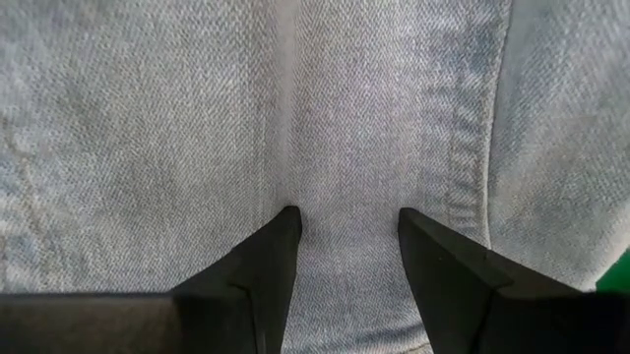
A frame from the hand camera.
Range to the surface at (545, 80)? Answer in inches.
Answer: 3.5 in
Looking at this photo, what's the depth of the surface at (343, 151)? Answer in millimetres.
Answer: 103 mm
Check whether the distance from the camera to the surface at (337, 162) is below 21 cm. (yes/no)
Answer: Yes
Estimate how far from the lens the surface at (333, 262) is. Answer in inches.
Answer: 4.7 in
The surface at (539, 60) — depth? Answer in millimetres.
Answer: 87 mm
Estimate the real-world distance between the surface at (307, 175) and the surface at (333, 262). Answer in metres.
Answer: 0.036 m
